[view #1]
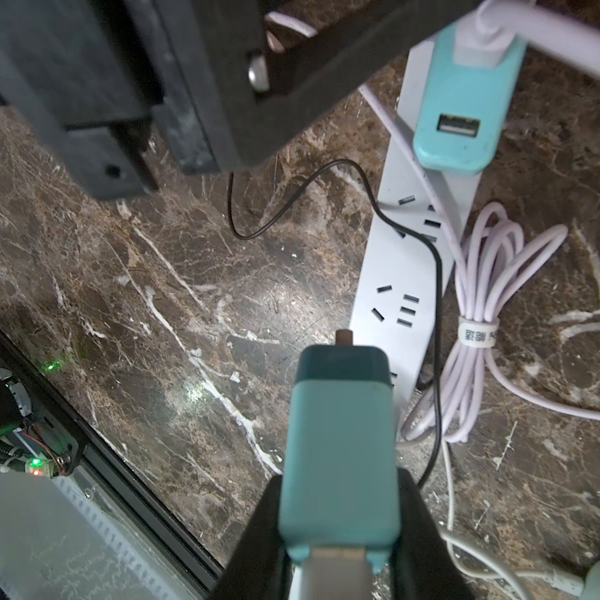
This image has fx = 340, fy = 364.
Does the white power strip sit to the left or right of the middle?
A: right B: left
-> A
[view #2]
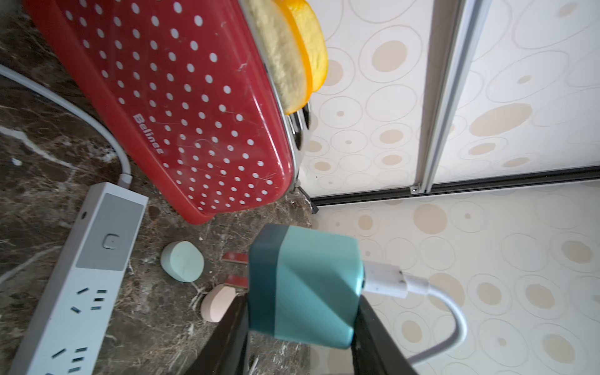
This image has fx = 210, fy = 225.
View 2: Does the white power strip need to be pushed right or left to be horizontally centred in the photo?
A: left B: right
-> B
